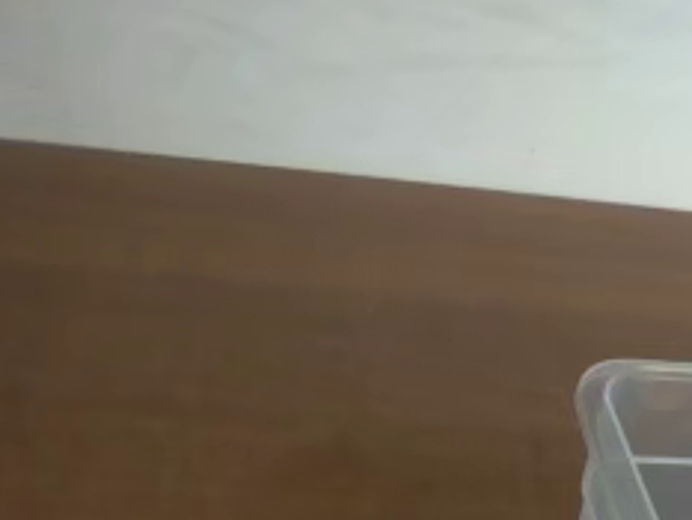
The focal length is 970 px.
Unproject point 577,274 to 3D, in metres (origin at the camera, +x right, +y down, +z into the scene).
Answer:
(0.131, 0.009, 0.538)

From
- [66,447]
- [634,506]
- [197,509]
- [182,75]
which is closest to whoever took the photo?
[634,506]

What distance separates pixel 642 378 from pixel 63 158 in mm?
430

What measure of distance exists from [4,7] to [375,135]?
0.231m

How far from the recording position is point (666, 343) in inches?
18.92

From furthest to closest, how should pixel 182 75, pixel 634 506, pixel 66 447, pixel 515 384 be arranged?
pixel 182 75
pixel 515 384
pixel 66 447
pixel 634 506

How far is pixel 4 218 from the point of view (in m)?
0.525

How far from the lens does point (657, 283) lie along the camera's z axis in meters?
0.541

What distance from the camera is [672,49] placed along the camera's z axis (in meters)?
0.593

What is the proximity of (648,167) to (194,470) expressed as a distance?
1.303ft

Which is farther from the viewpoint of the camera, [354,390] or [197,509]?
[354,390]

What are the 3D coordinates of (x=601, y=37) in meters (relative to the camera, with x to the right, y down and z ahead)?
(0.158, -0.137, 0.591)

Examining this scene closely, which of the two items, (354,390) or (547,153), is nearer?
(354,390)

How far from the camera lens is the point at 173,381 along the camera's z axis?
1.345ft

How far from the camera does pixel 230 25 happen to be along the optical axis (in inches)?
23.20

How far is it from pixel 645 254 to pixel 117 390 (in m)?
0.328

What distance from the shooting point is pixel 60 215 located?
53.5cm

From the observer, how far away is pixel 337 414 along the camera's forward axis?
0.402 meters

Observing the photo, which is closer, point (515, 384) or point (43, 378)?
point (43, 378)

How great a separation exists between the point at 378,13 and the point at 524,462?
30.9cm

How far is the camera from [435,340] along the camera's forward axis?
18.13 inches

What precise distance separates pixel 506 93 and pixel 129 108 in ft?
0.770

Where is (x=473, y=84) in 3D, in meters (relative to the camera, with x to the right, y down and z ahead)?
(0.081, -0.109, 0.605)
